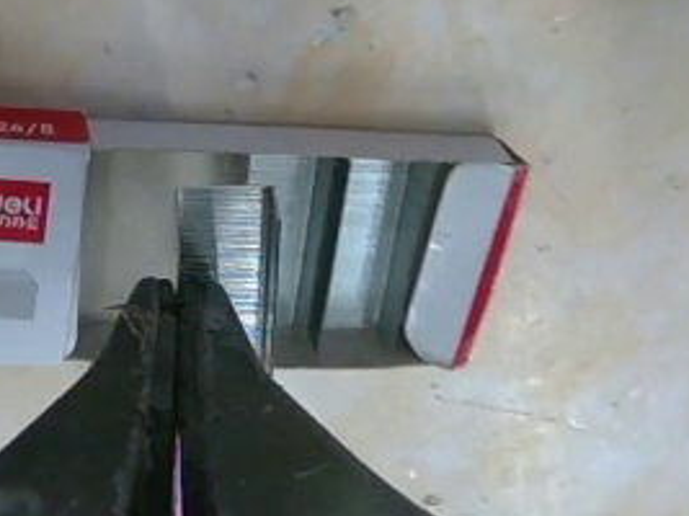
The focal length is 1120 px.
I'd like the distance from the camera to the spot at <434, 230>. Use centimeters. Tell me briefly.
About 17.3 cm.

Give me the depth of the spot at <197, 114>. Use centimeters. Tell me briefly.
About 16.1 cm.

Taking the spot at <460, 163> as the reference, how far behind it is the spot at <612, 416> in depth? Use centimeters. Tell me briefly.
Estimated 4.8 cm.

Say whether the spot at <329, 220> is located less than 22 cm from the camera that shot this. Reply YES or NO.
YES

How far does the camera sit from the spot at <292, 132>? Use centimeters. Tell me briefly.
16.4 cm from the camera.

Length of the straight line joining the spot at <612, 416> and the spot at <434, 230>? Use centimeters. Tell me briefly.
Roughly 6.4 cm.

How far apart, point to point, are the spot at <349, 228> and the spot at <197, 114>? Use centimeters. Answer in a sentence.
My estimate is 2.9 cm.

